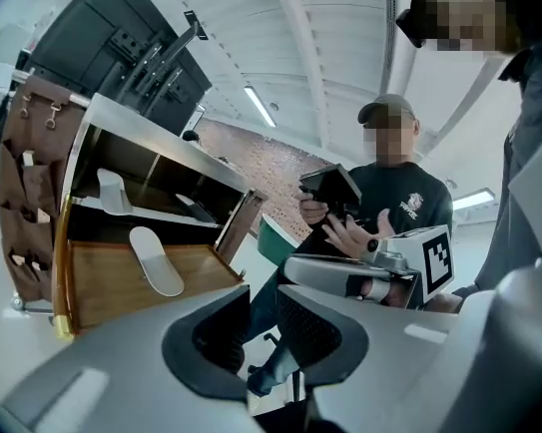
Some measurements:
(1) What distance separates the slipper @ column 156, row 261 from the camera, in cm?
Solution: Depth: 45.3 cm.
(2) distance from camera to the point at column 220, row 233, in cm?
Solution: 88.0 cm or so.
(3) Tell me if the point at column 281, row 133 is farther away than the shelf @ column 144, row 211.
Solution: Yep.
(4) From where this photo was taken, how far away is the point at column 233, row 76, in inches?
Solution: Somewhere near 96.8 in.
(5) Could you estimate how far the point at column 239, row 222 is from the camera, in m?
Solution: It's about 0.986 m away.
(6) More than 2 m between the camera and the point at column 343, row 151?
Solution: Yep.
